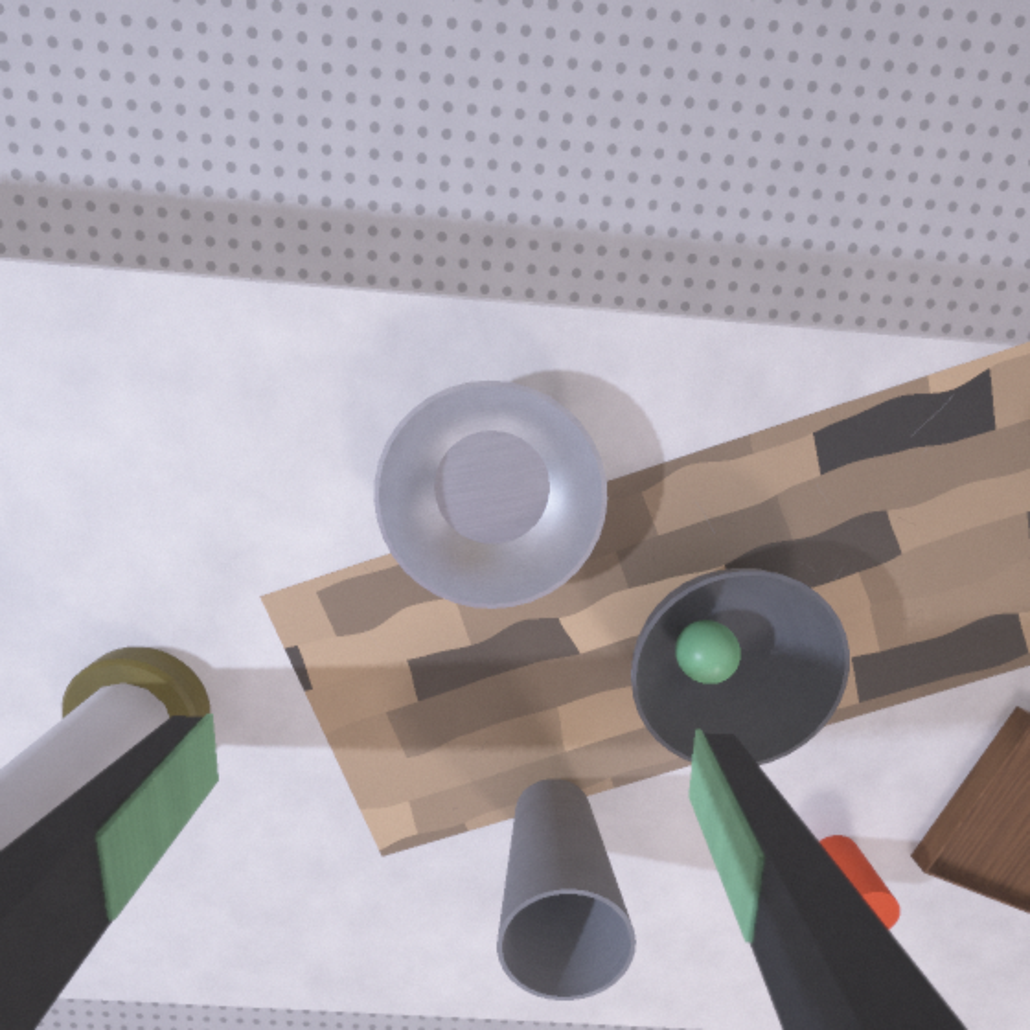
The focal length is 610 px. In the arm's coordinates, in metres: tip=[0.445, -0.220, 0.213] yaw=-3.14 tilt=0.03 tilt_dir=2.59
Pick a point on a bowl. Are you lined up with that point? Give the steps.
Bowl: at (490, 493)
Spot straight below the gripper: (492, 470)
Offset right in the image ~ -0.001 m
Offset up in the image ~ -0.015 m
Image right, in the arm's axes = (cos(yaw), sin(yaw)) = (cos(-3.14), sin(-3.14)) = (-1.000, -0.002)
Image up, in the arm's axes = (-sin(yaw), cos(yaw)) = (0.002, -1.000)
Move = offset right * image right + offset up * image up = -0.001 * (-1.000, -0.002) + (-0.015) * (0.002, -1.000) = (0.001, 0.015) m
Goal = tip + move = (0.445, -0.220) + (0.001, 0.015) = (0.446, -0.205) m
Distance to move = sqrt(0.001**2 + 0.015**2) = 0.015 m
Lined up (within 0.02 m)? 0.015 < 0.02, so yes
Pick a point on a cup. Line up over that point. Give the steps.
Cup: at (561, 926)
Spot straight below the gripper: (492, 470)
Offset right in the image ~ 0.052 m
Offset up in the image ~ -0.284 m
Image right, in the arm's axes = (cos(yaw), sin(yaw)) = (cos(-3.14), sin(-3.14)) = (-1.000, -0.002)
Image up, in the arm's axes = (-sin(yaw), cos(yaw)) = (0.002, -1.000)
Move = offset right * image right + offset up * image up = 0.052 * (-1.000, -0.002) + (-0.284) * (0.002, -1.000) = (-0.053, 0.284) m
Goal = tip + move = (0.445, -0.220) + (-0.053, 0.284) = (0.392, 0.064) m
Distance to move = sqrt((-0.053)**2 + 0.284**2) = 0.289 m
Already lined up (within 0.02 m)? 0.289 >= 0.02, so no
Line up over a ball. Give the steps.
Ball: at (707, 652)
Spot straight below the gripper: (492, 470)
Offset right in the image ~ 0.134 m
Offset up in the image ~ -0.102 m
Image right, in the arm's axes = (cos(yaw), sin(yaw)) = (cos(-3.14), sin(-3.14)) = (-1.000, -0.002)
Image up, in the arm's axes = (-sin(yaw), cos(yaw)) = (0.002, -1.000)
Move = offset right * image right + offset up * image up = 0.134 * (-1.000, -0.002) + (-0.102) * (0.002, -1.000) = (-0.134, 0.102) m
Goal = tip + move = (0.445, -0.220) + (-0.134, 0.102) = (0.311, -0.118) m
Distance to move = sqrt((-0.134)**2 + 0.102**2) = 0.168 m
Already lined up (within 0.02 m)? 0.168 >= 0.02, so no
